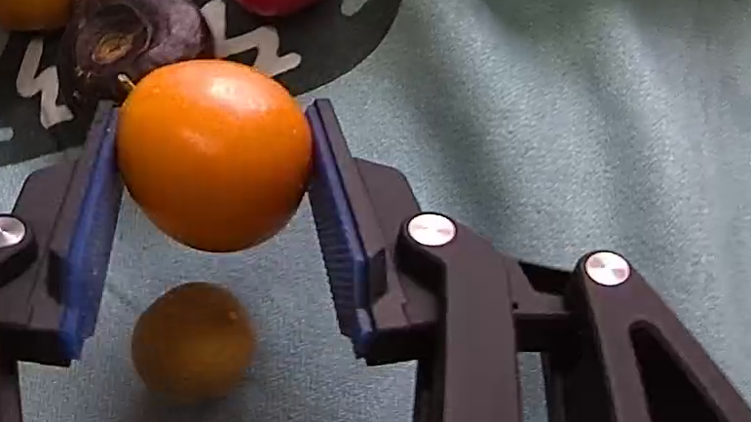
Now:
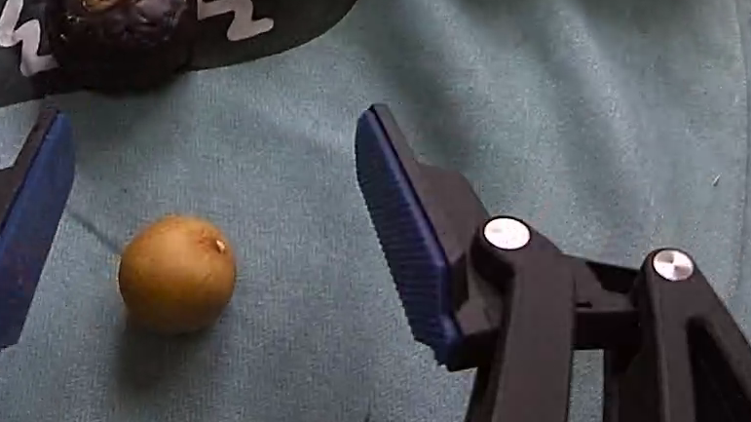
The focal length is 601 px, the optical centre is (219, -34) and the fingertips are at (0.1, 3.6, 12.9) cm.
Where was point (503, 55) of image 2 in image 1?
[547, 88]
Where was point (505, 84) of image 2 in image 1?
[549, 124]
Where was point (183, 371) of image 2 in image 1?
out of view
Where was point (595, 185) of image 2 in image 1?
[644, 239]
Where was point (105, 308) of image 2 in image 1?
[122, 373]
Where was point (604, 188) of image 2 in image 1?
[654, 242]
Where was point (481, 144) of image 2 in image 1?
[522, 197]
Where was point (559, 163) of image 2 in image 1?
[606, 214]
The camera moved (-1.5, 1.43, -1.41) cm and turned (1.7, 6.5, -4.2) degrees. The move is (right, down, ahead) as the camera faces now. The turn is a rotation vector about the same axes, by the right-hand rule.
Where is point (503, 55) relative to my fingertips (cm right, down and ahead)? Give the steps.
Same point in image 1: (547, 88)
Lens distortion: too large to triangulate
Estimated depth ≈ 15.0 cm
Right of the camera ≈ 7.8 cm
Down from the camera ≈ 2.4 cm
From the fingertips = (right, down, depth) − fingertips = (7.8, 2.4, 15.0) − (0.1, 3.6, 12.9) = (7.7, -1.2, 2.1) cm
Between the fingers? no
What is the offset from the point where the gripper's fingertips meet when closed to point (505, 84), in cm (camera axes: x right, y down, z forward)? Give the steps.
Same point in image 1: (549, 124)
Lens distortion: too large to triangulate
Estimated depth ≈ 14.3 cm
Right of the camera ≈ 7.5 cm
Down from the camera ≈ 3.1 cm
From the fingertips = (right, down, depth) − fingertips = (7.5, 3.1, 14.3) − (0.1, 3.6, 12.9) = (7.4, -0.5, 1.4) cm
Between the fingers? no
